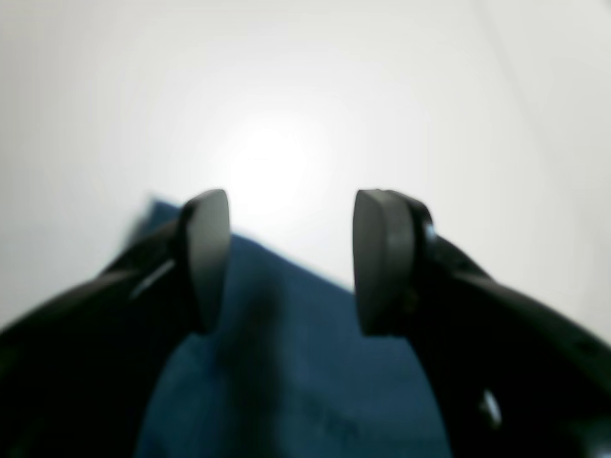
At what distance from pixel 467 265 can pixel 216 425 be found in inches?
5.12

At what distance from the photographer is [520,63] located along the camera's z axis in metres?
0.293

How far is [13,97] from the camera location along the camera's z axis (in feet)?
0.492

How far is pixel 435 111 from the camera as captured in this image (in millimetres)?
243

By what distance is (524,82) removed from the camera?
0.289 metres

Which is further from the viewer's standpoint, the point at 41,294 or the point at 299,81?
the point at 299,81

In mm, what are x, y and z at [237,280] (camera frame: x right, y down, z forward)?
(-33, 25, 167)

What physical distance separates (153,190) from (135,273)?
0.102m

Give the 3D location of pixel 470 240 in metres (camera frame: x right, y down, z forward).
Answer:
(0.108, 0.007, 0.229)

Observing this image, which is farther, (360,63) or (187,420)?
(360,63)

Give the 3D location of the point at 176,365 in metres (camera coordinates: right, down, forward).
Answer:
(-0.056, 0.060, 0.149)

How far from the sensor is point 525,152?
269mm

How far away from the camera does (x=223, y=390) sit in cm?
15.4

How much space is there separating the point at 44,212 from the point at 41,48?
3.20 inches

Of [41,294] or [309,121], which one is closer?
[41,294]

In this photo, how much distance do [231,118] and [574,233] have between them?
0.267 meters

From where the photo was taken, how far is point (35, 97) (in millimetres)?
154

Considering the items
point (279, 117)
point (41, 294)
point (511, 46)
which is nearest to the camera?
point (41, 294)

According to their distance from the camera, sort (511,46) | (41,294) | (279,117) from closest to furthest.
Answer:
1. (41,294)
2. (279,117)
3. (511,46)

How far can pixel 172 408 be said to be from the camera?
0.474 ft

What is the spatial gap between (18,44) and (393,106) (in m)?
0.205

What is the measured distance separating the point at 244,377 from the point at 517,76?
1.010 feet

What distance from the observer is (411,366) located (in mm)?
191
